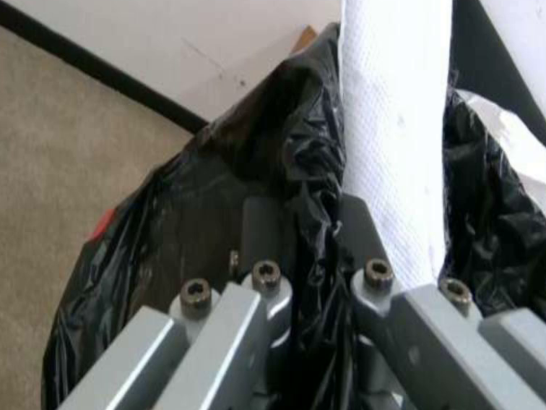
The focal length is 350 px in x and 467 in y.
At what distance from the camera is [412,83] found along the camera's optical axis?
168 millimetres

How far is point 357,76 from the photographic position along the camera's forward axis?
0.16 m

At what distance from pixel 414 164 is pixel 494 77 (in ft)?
4.90

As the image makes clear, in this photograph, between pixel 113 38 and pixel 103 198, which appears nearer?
pixel 103 198

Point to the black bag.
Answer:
(282,148)

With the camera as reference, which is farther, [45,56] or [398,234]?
[45,56]

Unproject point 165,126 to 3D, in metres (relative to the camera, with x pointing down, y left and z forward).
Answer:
(-0.164, 0.301, 0.972)

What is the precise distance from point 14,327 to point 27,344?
0.99 inches

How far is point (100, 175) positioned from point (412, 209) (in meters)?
0.71

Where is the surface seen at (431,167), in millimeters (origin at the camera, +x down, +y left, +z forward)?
(-14, -76, 170)

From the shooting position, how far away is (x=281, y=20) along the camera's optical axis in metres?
1.06

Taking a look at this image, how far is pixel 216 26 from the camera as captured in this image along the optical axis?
3.315 feet

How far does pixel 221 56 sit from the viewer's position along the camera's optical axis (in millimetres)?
1061

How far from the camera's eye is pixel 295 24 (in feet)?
3.55

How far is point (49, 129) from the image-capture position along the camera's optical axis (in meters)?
0.71

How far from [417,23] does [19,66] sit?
874 mm

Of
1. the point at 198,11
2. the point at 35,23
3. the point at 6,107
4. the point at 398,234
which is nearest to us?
the point at 398,234

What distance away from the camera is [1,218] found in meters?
0.55
